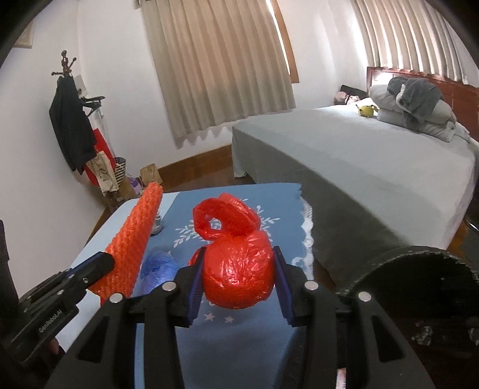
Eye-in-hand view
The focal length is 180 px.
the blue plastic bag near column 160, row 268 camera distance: 25 cm
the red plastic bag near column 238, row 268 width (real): 4 cm
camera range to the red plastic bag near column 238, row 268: 10 cm
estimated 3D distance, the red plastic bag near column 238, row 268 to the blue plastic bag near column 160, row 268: 21 cm
